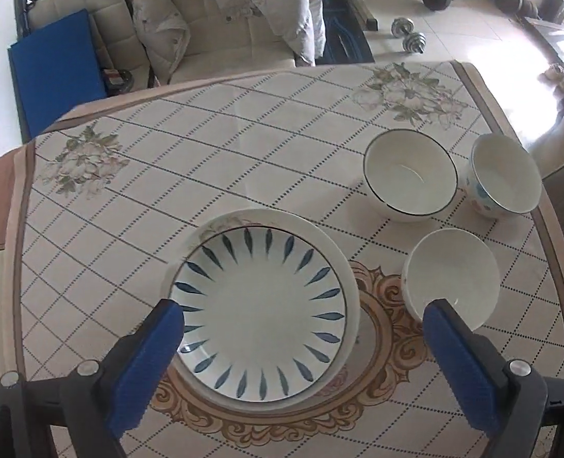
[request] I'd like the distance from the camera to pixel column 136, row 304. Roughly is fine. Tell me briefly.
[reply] Roughly 349mm.
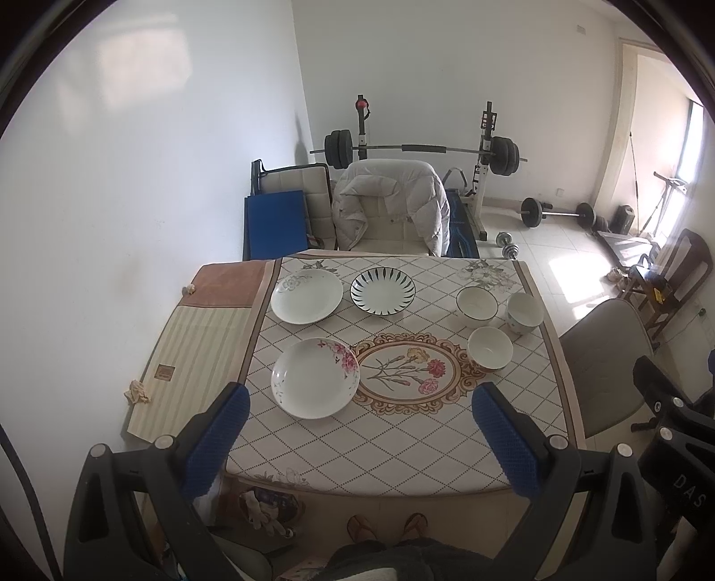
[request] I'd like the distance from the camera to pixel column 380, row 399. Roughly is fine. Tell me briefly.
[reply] Roughly 567mm.
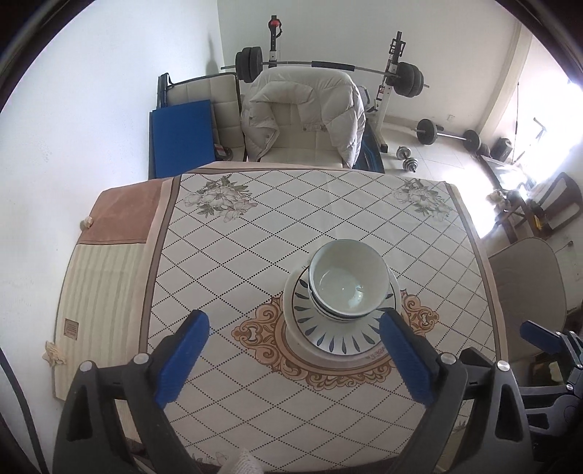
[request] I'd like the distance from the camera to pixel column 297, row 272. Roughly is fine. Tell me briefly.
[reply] Roughly 376mm.
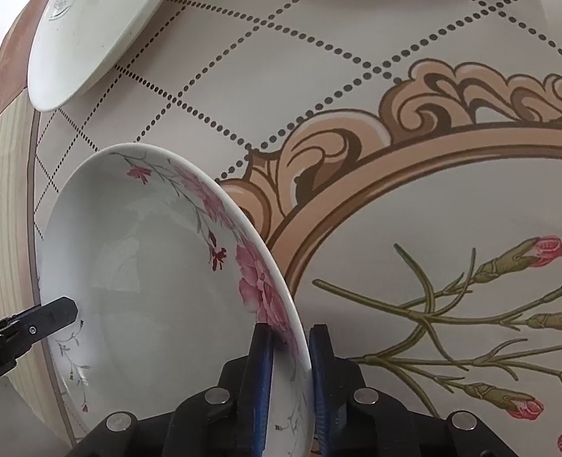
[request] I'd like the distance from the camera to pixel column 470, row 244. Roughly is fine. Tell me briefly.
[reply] Roughly 102mm.
